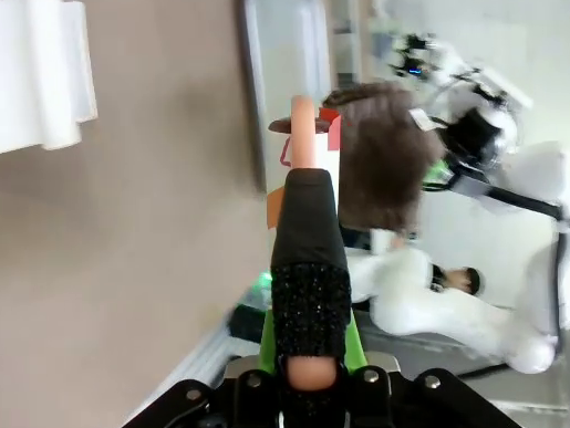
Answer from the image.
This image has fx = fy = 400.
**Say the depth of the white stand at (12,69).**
202 millimetres

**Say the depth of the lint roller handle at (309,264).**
98 millimetres

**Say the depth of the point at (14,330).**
275 millimetres

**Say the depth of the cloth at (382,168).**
400 millimetres

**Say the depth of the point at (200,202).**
507 millimetres

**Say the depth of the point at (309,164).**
185 millimetres

